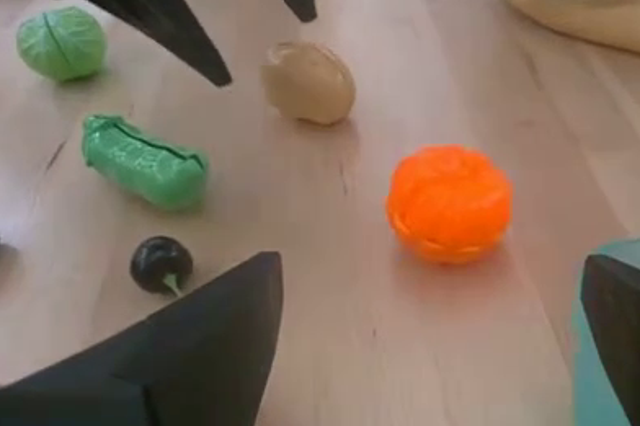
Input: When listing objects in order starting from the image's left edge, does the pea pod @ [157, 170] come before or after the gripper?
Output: before
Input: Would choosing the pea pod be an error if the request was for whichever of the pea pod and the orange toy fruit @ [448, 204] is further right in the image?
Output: yes
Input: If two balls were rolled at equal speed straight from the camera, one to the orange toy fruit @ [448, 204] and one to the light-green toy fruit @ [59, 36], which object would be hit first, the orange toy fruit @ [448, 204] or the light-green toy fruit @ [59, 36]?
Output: the orange toy fruit
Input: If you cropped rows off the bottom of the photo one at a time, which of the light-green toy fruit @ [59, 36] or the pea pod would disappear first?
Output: the pea pod
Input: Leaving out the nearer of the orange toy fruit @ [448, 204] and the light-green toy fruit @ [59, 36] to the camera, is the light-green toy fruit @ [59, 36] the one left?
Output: yes
